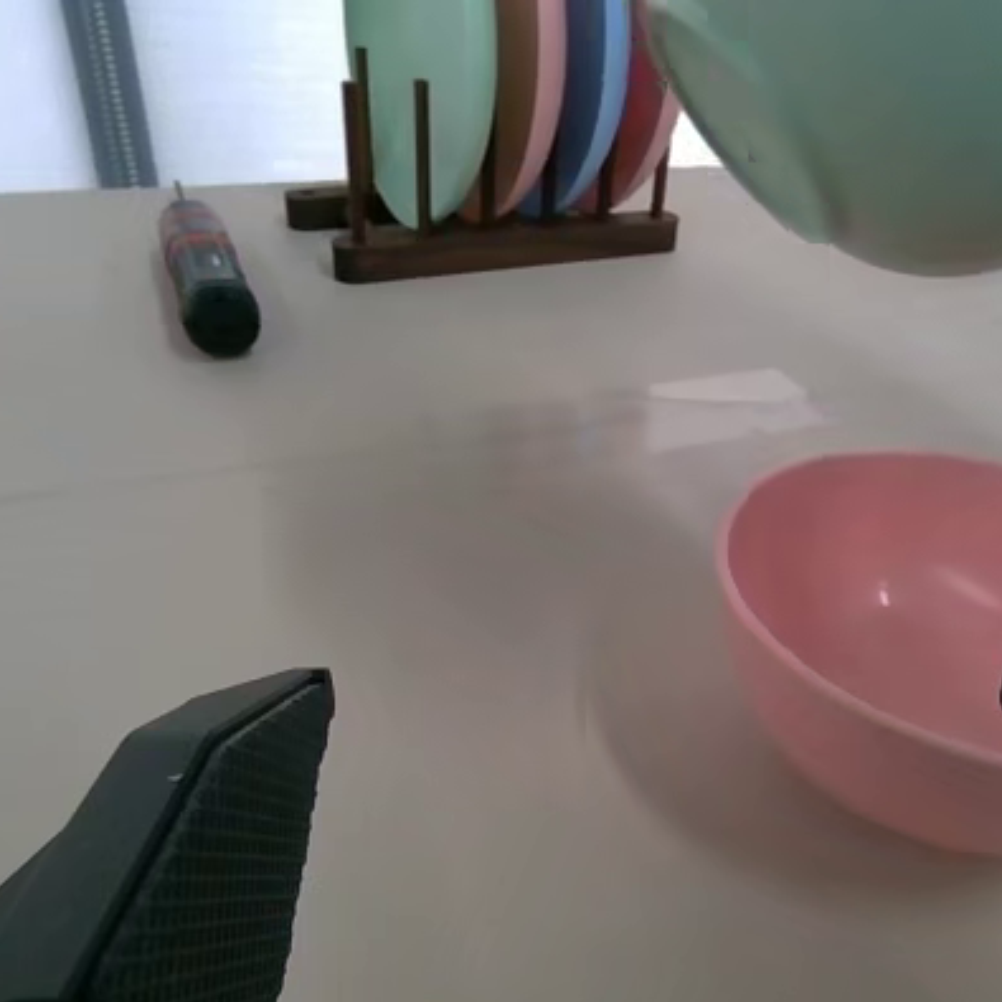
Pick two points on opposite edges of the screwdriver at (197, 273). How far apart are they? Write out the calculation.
Real span ≈ 3.3 cm
Edges: (174, 283), (237, 258)
Span in the image = √((237 - 174)² + (283 - 258)²) = 68 px
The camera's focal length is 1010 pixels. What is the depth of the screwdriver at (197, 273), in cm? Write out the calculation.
Distance from the camera = focal length · real span / span in the image = 1010 · 3.3 / 68 = 49.0 cm
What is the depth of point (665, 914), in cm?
23.3
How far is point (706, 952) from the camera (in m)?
0.225
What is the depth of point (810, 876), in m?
0.243
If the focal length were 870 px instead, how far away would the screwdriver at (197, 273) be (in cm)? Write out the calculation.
Distance from the camera = focal length · real span / span in the image = 870 · 3.3 / 68 = 42.2 cm
